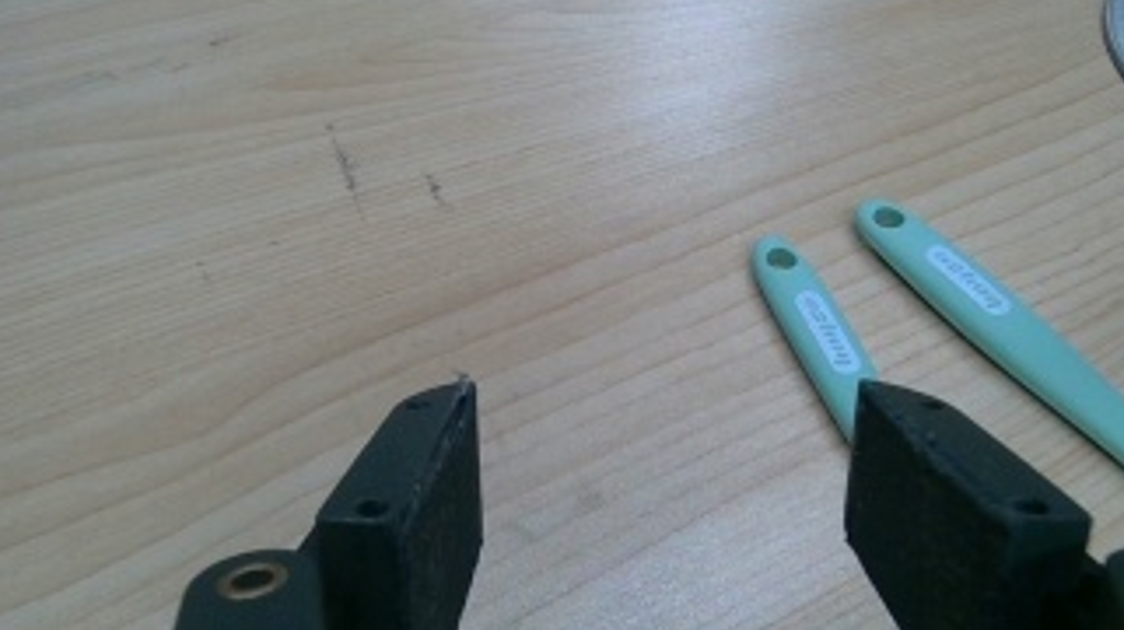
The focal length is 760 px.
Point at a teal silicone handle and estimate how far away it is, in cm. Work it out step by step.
Position in the image: (803, 302)
Edges: (791, 348), (843, 318)
Span in the image = √((843 - 791)² + (348 - 318)²) = 60 px
Physical span ≈ 1.4 cm
Depth = focal length × physical span / span in the image = 760 × 1.4 / 60 = 17.7 cm
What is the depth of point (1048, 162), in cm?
22.0
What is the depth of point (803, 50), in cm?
24.5
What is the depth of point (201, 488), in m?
0.163
